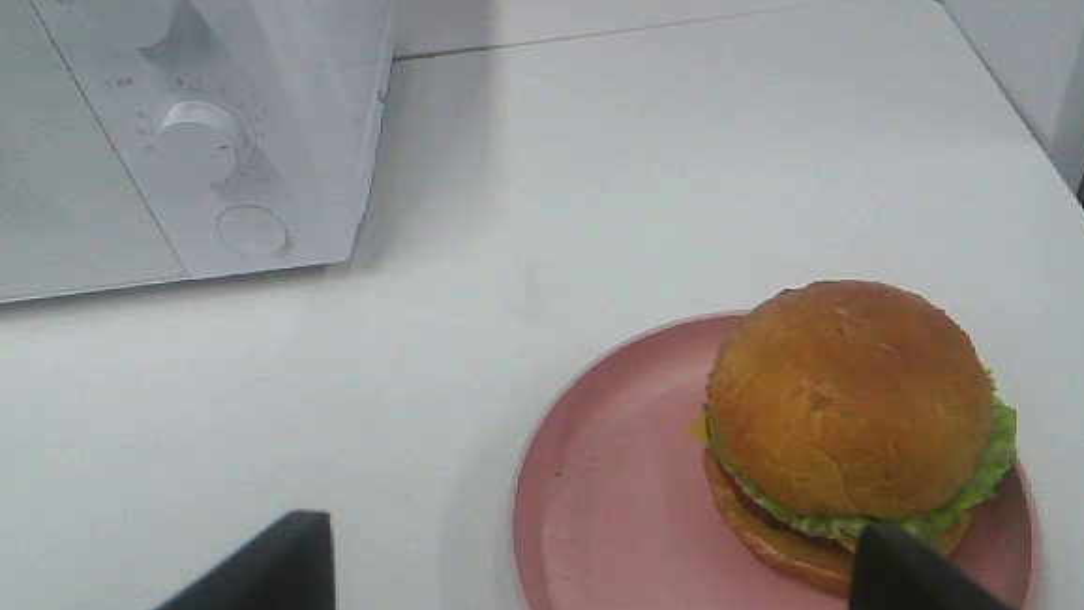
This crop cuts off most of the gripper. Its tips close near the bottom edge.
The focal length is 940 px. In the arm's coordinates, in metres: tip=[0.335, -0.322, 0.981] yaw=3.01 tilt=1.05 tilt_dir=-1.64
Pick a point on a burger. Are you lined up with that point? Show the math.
Burger: at (854, 432)
Where the gripper would land if lowered straight down: below the image
Offset right in the image: about 0.074 m
Offset up in the image: about 0.126 m
Image right, in the arm's axes = (cos(yaw), sin(yaw)) = (cos(3.01), sin(3.01)) = (-0.991, 0.131)
Image up, in the arm's axes = (-sin(yaw), cos(yaw)) = (-0.131, -0.991)
Move = offset right * image right + offset up * image up = 0.074 * (-0.991, 0.131) + 0.126 * (-0.131, -0.991) = (-0.090, -0.115) m
Goal = tip + move = (0.335, -0.322) + (-0.090, -0.115) = (0.245, -0.437) m
Length of the move = sqrt((-0.090)^2 + (-0.115)^2) = 0.146 m
Lined up (within 0.02 m)? 0.146 >= 0.02, so no
